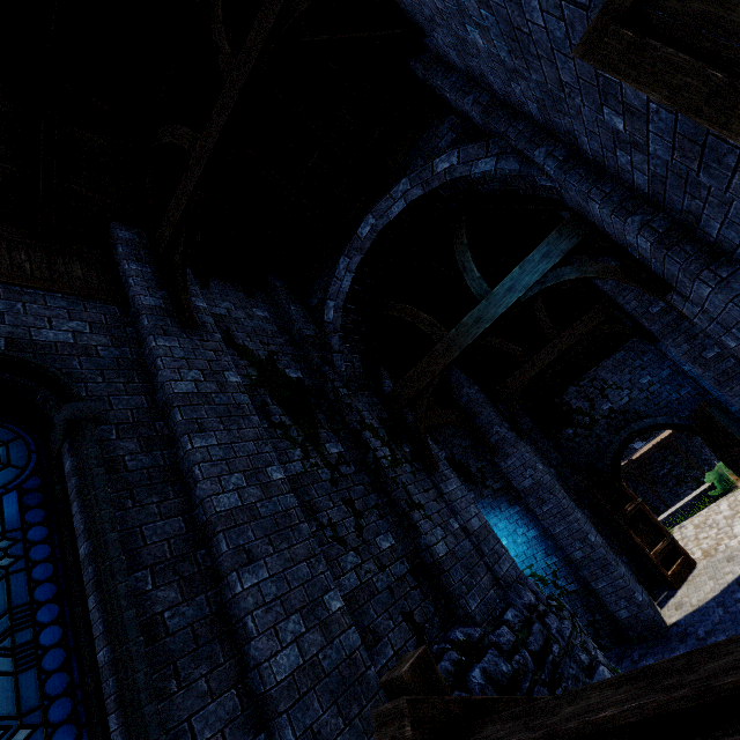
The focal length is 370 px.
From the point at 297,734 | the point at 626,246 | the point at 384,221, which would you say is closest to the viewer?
the point at 297,734

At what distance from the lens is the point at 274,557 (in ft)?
12.0

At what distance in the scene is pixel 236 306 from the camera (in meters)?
6.75

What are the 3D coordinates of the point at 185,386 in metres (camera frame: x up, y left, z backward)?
(-0.20, 2.18, -4.38)

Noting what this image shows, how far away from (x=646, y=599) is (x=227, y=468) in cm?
1083

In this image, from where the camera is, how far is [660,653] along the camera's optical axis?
8.09 metres

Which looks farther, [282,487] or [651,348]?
[651,348]

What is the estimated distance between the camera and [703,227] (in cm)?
349

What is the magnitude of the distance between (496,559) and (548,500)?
4.96 metres

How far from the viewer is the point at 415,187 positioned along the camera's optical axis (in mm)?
6012

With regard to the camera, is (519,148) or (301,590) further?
(519,148)

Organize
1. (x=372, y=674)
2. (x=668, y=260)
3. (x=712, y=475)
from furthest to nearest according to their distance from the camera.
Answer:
(x=712, y=475)
(x=668, y=260)
(x=372, y=674)

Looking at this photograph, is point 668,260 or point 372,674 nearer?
point 372,674

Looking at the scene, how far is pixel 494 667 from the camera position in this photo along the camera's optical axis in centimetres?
424

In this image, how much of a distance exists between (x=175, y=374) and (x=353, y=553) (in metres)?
3.11

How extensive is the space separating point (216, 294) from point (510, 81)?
5331mm

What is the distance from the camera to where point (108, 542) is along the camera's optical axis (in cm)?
289

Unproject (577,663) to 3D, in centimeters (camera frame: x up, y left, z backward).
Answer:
(-403, -285, -508)

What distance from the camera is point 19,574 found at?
297 centimetres

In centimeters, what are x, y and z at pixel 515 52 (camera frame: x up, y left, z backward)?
(240, -110, -280)

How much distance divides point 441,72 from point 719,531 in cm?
1526

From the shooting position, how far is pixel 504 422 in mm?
11430

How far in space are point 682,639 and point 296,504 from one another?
31.5ft
